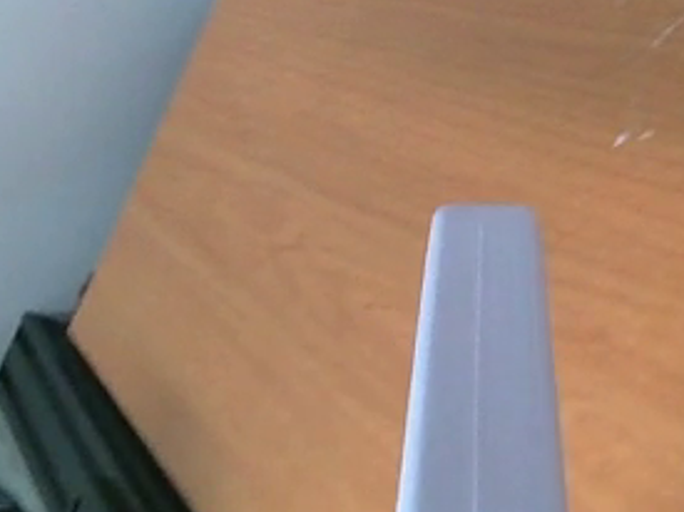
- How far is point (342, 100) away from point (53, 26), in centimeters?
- 27.9 centimeters
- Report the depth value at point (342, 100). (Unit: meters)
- 0.450 meters
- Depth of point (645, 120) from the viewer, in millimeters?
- 297 millimeters
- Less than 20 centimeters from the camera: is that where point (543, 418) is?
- Yes
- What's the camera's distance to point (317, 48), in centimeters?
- 48.7 centimeters
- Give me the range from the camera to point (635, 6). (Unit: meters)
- 0.315 meters
